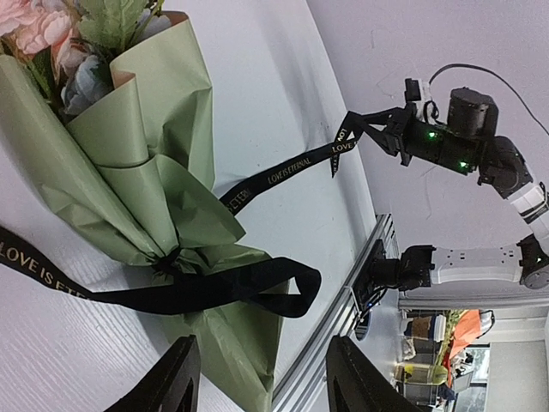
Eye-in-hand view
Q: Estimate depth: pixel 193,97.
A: 20.8 cm
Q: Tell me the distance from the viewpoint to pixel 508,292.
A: 62.0 cm
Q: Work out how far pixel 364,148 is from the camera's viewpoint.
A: 69.7 cm
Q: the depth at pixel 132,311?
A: 22.8 cm
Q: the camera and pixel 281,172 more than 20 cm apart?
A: Yes
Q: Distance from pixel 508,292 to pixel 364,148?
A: 61.3 cm
